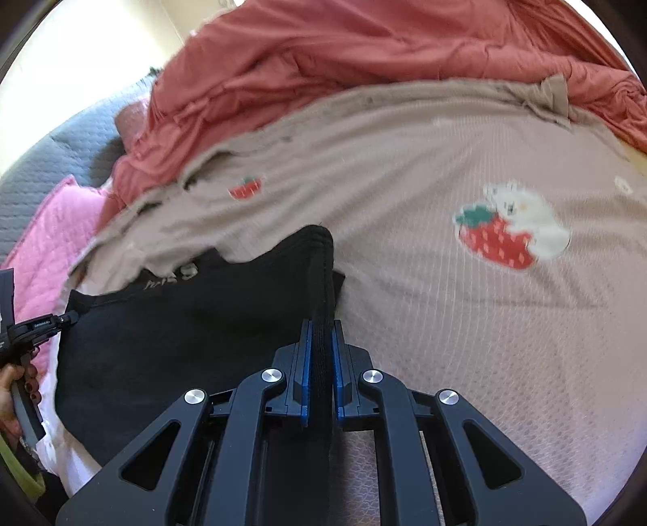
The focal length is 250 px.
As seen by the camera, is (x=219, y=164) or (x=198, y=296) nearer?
(x=198, y=296)

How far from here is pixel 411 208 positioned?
19.2cm

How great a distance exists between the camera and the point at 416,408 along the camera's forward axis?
2.64 inches

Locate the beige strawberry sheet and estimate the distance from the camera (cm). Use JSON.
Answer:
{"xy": [425, 307], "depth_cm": 13.9}

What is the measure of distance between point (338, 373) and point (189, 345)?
0.448 feet

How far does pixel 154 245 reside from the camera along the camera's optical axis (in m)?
0.33

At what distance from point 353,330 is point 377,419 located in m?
0.09

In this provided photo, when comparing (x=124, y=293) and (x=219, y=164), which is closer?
(x=124, y=293)

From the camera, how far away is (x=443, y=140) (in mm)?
239

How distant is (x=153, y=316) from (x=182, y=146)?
0.40m

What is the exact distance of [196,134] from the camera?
1.365 feet

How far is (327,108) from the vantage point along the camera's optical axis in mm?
346

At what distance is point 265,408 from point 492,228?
179 mm

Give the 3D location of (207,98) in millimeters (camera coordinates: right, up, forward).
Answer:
(-237, 348, 389)

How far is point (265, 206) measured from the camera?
0.887ft

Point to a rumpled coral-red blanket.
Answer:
(364,53)

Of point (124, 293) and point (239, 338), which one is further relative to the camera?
point (124, 293)

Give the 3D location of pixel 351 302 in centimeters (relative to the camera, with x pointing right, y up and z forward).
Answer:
(2.0, -2.4, 16.3)

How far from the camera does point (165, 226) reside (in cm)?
34.7
